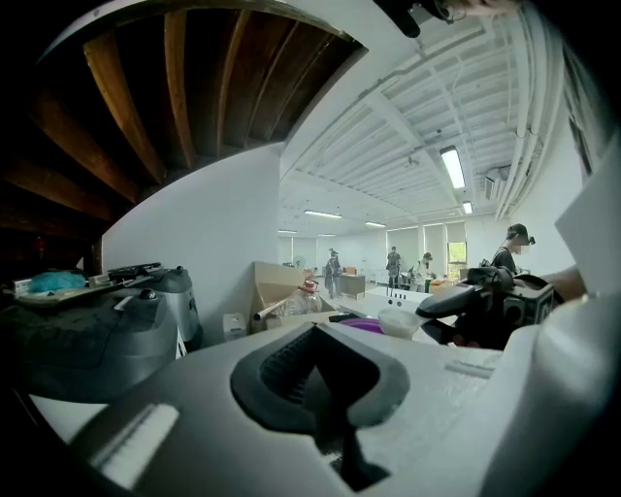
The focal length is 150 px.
What's the z-distance of the surface at (271, 143) from the camera? Round it. Don't use digits.
one hundred thirty-five centimetres
Calculate the distance from the surface at (254, 265) to the surface at (347, 243). Round it. Don't use digits.
four hundred fifty-eight centimetres
Compute the depth of the surface at (347, 243) in camera coordinates. Round it. Don't use digits.
five hundred forty-nine centimetres
what is distance of the surface at (254, 265) to the camera
Round it. Don't use digits.
one hundred thirty-five centimetres
Does the gap between the lens and the surface at (291, 226) exceed 270 centimetres?
yes
